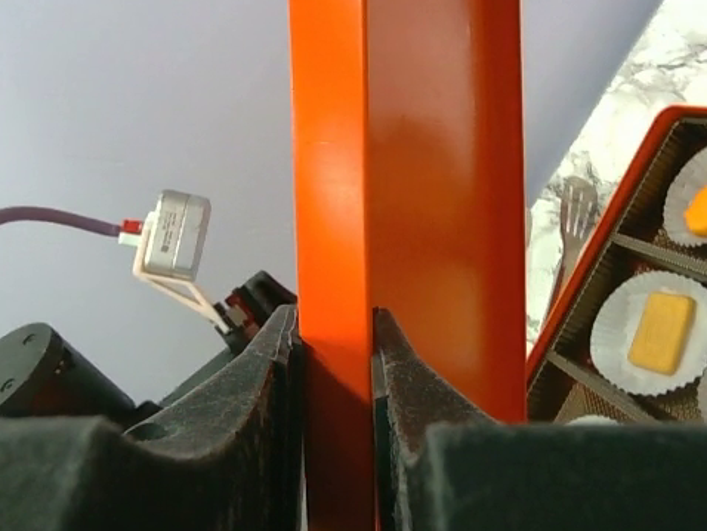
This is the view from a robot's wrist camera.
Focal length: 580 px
Prompt: How far back from the lens is the point at (198,292)? Answer in a sentence.
Response: The photo places the point at (198,292) at a depth of 27.6 cm.

Prompt: The point at (342,438): more than 20 cm from the lens or not?
Response: no

Prompt: Out of the point at (150,413) and the point at (404,315), which is closer in? Answer in a sentence.
Response: Of the point at (150,413) and the point at (404,315), the shallower in depth is the point at (404,315).

Prompt: Estimate depth: the point at (9,9). Answer in a sentence.
Response: The camera's distance to the point at (9,9) comes out to 47.7 cm.

Prompt: Which of the point at (363,262) or the point at (46,408) is the shorter distance from the camera? Answer in a sentence.
Response: Between the point at (363,262) and the point at (46,408), the lens is nearest to the point at (363,262).

Prompt: How distant is the point at (363,262) from the point at (198,292)? Answer in a sentence.
Response: The distance of the point at (198,292) from the point at (363,262) is about 18.6 cm.

